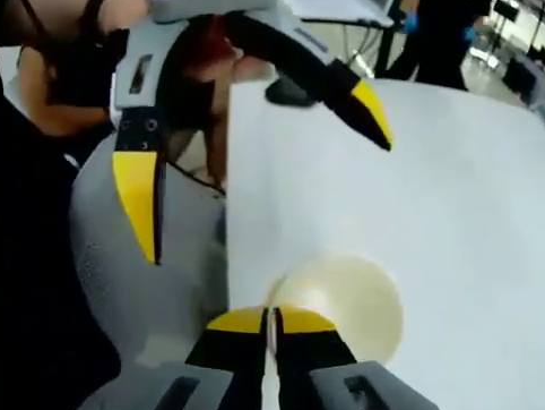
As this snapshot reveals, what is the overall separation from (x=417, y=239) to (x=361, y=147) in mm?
161

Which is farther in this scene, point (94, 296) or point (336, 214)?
point (336, 214)

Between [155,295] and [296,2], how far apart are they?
1.882 feet

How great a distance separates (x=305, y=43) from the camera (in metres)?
0.124

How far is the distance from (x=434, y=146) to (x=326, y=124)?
0.203 meters

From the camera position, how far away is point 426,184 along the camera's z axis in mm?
306

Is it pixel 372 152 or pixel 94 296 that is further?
pixel 372 152

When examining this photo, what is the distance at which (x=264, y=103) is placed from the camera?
15.90 inches

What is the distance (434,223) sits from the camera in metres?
0.274

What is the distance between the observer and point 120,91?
0.086m

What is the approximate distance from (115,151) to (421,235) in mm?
323

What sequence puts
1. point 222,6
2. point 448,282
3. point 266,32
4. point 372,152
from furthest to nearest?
point 372,152
point 448,282
point 266,32
point 222,6

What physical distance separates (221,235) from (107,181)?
16.0cm

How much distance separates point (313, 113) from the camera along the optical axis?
15.15 inches

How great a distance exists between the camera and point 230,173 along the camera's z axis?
1.064 feet

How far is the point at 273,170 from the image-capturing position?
32.5 centimetres

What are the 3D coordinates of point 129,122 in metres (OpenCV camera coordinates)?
(-0.062, -0.035, 0.086)

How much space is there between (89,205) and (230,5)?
17.1 centimetres

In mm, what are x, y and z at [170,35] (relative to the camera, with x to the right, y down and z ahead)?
(-54, -90, 96)

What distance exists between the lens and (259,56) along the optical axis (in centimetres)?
14.2

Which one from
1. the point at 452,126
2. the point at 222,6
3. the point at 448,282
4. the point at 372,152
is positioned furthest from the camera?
the point at 452,126

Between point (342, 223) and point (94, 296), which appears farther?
point (342, 223)

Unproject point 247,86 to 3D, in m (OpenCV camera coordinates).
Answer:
(-0.050, -0.234, 0.434)
